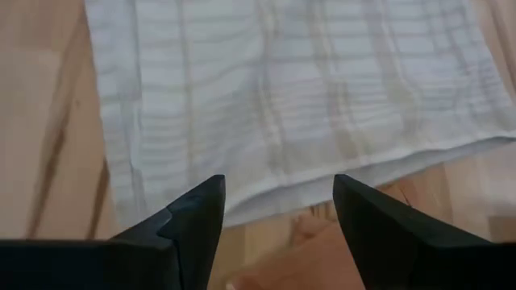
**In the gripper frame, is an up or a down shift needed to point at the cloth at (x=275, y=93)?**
up

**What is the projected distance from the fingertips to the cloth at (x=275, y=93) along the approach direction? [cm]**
around 11.4 centimetres

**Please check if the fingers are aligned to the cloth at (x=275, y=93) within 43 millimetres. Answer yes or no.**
yes

